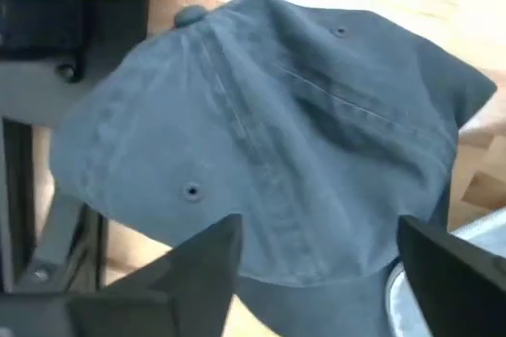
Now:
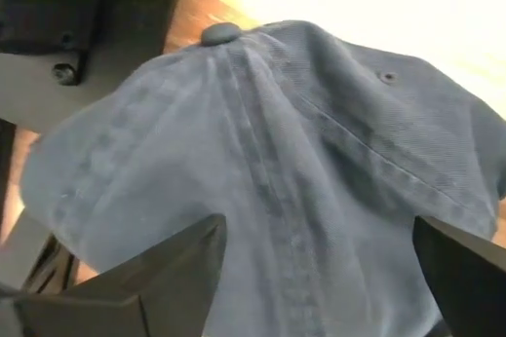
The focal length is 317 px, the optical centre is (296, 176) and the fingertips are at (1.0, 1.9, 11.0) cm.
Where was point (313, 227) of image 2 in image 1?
[289, 166]
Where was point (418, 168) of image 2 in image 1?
[374, 104]
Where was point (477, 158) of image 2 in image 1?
[426, 90]
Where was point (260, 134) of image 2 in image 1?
[233, 96]
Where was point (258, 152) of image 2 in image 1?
[234, 111]
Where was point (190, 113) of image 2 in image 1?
[174, 86]
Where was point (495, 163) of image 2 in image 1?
[447, 93]
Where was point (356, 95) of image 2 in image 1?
[314, 52]
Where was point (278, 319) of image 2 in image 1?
[271, 245]
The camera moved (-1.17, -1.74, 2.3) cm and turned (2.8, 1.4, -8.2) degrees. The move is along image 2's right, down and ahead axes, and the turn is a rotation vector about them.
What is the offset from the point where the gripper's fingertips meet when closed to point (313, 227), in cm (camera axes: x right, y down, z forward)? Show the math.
Same point in image 1: (289, 166)
Lens distortion: small
Without the rotation = (289, 166) rotated by (-2.8, -1.4, 8.2) degrees = (282, 180)
Parallax in y = 180 - 227 = -47 px
Pixels from centre = 180 - 176 = 4 px
Depth = (focal length * move down - pixels from centre * move ahead) / parallax = (317 * (-1.74) - 4 * 2.3) / (-47) = (-551.58 - 9.2) / (-47) = -560.78 / (-47) = 11.9 cm
Right of the camera = (x - centre x) * depth / focal length = (313 - 296) * 11.9 / 317 = 0.6 cm
Down from the camera = (y - centre y) * depth / focal length = (227 - 176) * 11.9 / 317 = 1.9 cm
From the fingertips = (right, down, depth) - fingertips = (0.6, 1.9, 11.9) - (1.0, 1.9, 11.0) = (-0.4, 0.0, 0.9) cm
Would the fingertips close on that exact spot? maybe
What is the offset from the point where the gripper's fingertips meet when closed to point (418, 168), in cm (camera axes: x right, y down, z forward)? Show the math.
Same point in image 1: (374, 104)
Lens distortion: small
Without the rotation = (374, 104) rotated by (-2.8, -1.4, 8.2) degrees = (373, 132)
Parallax in x = 373 - 418 = -45 px
Pixels from centre = 373 - 296 = 77 px
Depth = (focal length * move right - pixels from centre * move ahead) / parallax = (317 * (-1.17) - 77 * 2.3) / (-45) = (-370.89 - 177.1) / (-45) = -547.99 / (-45) = 12.2 cm
Right of the camera = (x - centre x) * depth / focal length = (418 - 296) * 12.2 / 317 = 4.7 cm
Down from the camera = (y - centre y) * depth / focal length = (168 - 176) * 12.2 / 317 = -0.3 cm
From the fingertips = (right, down, depth) - fingertips = (4.7, -0.3, 12.2) - (1.0, 1.9, 11.0) = (3.7, -2.2, 1.2) cm
Would the fingertips close on that exact spot? no
